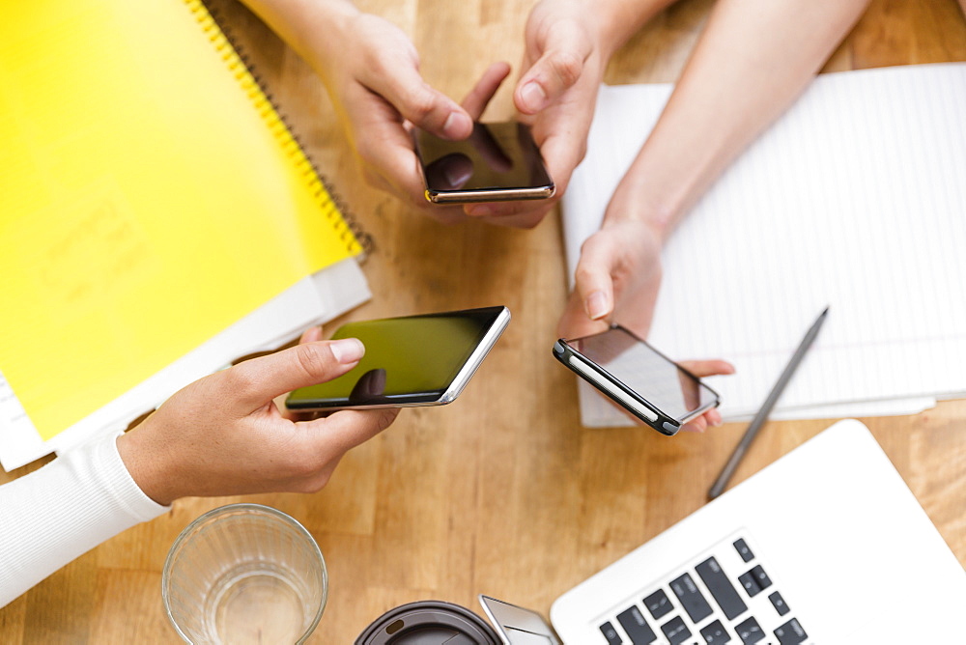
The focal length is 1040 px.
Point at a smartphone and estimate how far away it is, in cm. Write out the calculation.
Pixel: (409, 361)
Opposite edges: (287, 406), (509, 319)
Apparent size = sqrt((509 - 287)^2 + (406 - 319)^2) = 238 px
True size: about 13.0 cm
Depth = focal length * true size / apparent size = 1040 * 13.0 / 238 = 56.8 cm
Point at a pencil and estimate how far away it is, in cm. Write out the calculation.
Pixel: (766, 407)
Opposite edges: (710, 498), (826, 307)
Apparent size = sqrt((826 - 710)^2 + (498 - 307)^2) = 223 px
True size: about 14.2 cm
Depth = focal length * true size / apparent size = 1040 * 14.2 / 223 = 66.2 cm
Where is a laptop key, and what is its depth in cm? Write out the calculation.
Pixel: (721, 588)
Opposite edges: (703, 562), (739, 615)
Apparent size = sqrt((739 - 703)^2 + (615 - 562)^2) = 64 px
True size: about 3.8 cm
Depth = focal length * true size / apparent size = 1040 * 3.8 / 64 = 61.8 cm
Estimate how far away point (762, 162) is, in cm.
70.9
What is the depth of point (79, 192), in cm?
67.4
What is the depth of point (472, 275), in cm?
68.4
